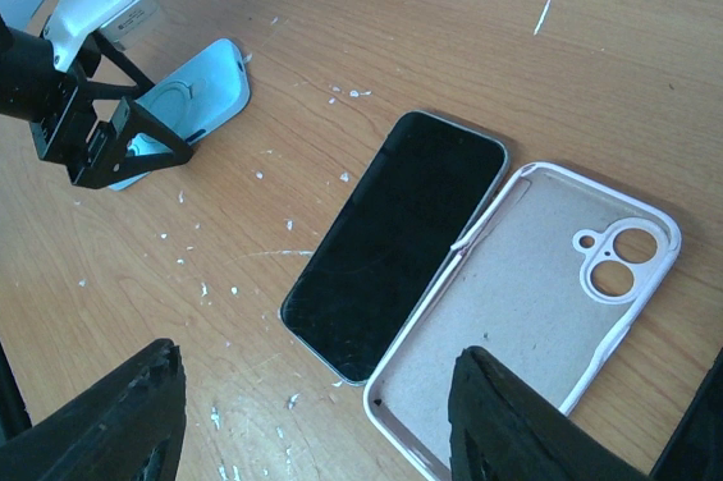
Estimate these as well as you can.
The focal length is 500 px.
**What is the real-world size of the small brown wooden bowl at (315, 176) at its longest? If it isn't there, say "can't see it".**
can't see it

